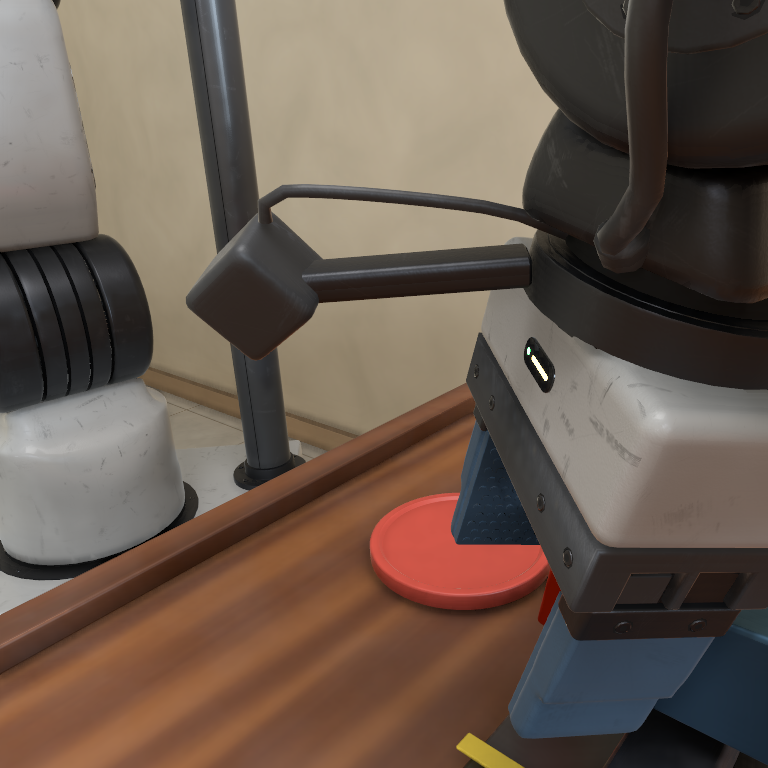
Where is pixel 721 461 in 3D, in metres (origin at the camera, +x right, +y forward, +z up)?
(0.065, 0.128, -0.015)

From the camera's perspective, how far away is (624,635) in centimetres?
15.9

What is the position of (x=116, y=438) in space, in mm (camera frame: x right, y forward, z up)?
(-261, 652, -53)

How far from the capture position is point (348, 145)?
6.596ft

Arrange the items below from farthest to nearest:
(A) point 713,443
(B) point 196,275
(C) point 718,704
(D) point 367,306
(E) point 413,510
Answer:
(B) point 196,275, (D) point 367,306, (E) point 413,510, (C) point 718,704, (A) point 713,443

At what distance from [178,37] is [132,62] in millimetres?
350

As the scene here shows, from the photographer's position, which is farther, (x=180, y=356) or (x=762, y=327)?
(x=180, y=356)

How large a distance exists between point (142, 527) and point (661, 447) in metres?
0.64

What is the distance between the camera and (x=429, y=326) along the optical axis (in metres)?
2.01

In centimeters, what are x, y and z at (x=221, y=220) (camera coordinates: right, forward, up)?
(-16.8, 69.1, 16.9)

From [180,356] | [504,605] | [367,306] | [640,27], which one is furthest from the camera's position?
[180,356]

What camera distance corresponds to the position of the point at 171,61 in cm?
247.0

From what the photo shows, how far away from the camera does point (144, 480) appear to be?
66.7cm

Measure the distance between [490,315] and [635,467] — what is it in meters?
0.09

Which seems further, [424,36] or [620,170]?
[424,36]

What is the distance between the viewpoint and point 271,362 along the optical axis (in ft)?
2.47

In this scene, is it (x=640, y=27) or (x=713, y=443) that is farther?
(x=713, y=443)

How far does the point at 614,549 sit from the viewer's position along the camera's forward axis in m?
0.14

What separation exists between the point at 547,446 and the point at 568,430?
1.1 centimetres

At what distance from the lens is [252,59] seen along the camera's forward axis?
217.9cm

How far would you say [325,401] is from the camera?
2.45m

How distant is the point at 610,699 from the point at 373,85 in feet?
6.37

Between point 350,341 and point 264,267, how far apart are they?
2.12 m
